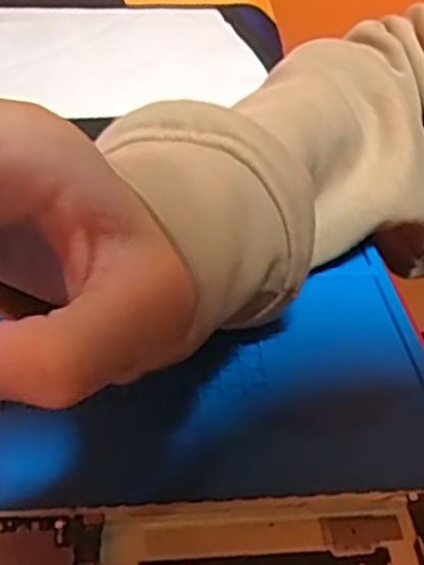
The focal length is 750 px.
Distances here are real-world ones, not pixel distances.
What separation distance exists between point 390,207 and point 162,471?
150 millimetres

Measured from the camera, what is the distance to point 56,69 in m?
0.49

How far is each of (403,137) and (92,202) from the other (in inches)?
7.66

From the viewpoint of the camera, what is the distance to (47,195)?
156 mm

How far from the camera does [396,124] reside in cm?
32.3

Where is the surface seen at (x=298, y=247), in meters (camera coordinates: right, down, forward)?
(0.029, -0.012, 0.249)

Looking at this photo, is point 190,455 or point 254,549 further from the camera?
point 190,455

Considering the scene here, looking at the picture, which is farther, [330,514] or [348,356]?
[348,356]

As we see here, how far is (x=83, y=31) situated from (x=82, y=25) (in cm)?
1.2

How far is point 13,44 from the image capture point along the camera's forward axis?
1.643 ft

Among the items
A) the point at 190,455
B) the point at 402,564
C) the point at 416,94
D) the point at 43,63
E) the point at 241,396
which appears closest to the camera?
the point at 402,564

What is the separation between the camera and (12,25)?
1.728 ft

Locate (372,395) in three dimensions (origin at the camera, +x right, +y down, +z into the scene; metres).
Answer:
(0.055, 0.038, 0.252)

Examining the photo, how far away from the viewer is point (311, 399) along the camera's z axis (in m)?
0.25

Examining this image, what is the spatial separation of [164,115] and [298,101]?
0.06 meters

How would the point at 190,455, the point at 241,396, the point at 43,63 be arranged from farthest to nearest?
the point at 43,63 > the point at 241,396 > the point at 190,455

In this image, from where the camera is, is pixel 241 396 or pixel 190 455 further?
pixel 241 396

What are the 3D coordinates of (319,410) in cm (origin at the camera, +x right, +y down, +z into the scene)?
(3.6, 4.3, 24.7)

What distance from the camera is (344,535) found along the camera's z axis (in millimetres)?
203

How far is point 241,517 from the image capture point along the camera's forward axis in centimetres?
20.7

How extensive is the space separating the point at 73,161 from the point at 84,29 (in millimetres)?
405

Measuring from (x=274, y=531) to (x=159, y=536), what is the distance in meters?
0.03

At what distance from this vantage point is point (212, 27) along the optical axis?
1.796 feet
